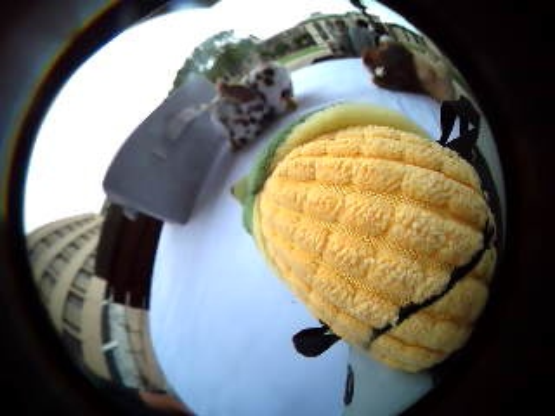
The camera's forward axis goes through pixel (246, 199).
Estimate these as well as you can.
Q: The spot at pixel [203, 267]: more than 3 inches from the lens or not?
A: Yes.
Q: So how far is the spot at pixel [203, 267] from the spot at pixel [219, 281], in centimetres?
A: About 3.0 centimetres.
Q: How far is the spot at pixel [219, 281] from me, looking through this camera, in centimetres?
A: About 11.2 centimetres.
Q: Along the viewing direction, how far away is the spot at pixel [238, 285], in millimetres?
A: About 98 millimetres.
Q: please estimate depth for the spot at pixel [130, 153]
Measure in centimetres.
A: About 14.9 centimetres.
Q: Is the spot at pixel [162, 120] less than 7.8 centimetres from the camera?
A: No.
